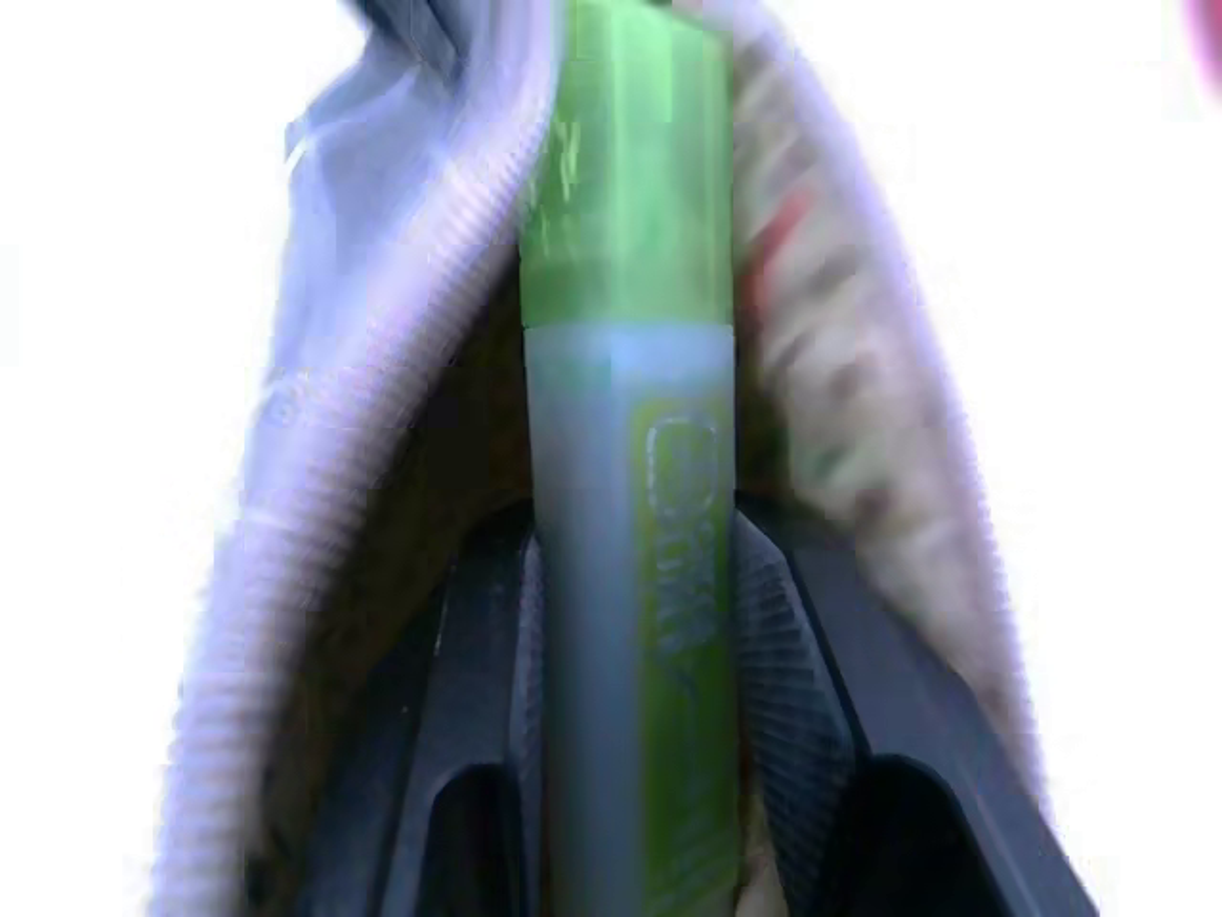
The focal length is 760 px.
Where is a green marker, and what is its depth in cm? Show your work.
Pixel: (625, 239)
Endpoints: (533, 459), (732, 457)
Apparent size = √((732 − 533)² + (459 − 457)²) = 199 px
Physical size ≈ 2.1 cm
Depth = focal length × physical size / apparent size = 760 × 2.1 / 199 = 8.0 cm
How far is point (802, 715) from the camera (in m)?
0.065
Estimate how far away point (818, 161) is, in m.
0.086
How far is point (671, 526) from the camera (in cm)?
7.9
